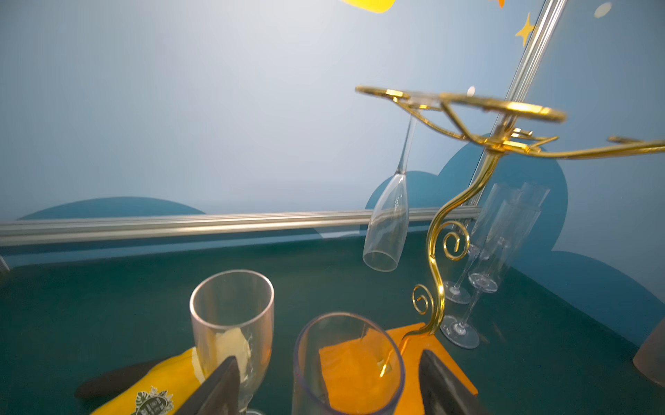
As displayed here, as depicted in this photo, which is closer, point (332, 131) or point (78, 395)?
point (78, 395)

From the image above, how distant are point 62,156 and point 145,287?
0.762 feet

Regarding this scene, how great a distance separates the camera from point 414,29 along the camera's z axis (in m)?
0.479

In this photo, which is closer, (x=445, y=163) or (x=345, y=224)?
(x=345, y=224)

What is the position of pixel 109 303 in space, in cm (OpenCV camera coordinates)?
(-34.3, 11.3, 36.5)

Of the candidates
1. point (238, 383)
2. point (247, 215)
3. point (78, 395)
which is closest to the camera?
point (238, 383)

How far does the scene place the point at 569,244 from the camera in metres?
0.582

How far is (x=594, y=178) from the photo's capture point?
0.536 metres

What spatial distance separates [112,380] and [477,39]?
2.832 ft

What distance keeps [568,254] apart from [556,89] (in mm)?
386

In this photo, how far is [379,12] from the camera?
1.451ft

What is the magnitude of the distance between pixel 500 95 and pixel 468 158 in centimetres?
16.8

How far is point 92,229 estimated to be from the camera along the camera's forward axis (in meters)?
0.405

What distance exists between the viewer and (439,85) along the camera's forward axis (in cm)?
56.0

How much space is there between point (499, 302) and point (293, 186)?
1.740 feet

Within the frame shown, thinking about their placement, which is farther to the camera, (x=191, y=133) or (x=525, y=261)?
(x=525, y=261)

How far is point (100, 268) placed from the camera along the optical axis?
1.381 ft

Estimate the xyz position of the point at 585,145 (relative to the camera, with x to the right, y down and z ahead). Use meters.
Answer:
(0.600, -0.178, 0.543)

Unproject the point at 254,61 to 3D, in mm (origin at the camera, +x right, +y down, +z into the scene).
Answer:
(-130, -271, 409)

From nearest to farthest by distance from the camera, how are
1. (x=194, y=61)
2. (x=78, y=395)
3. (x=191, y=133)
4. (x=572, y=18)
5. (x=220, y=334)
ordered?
(x=220, y=334) < (x=78, y=395) < (x=194, y=61) < (x=191, y=133) < (x=572, y=18)

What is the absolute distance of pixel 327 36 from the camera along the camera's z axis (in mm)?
431

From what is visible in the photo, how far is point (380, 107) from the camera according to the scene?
0.536 metres

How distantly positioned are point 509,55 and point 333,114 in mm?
490
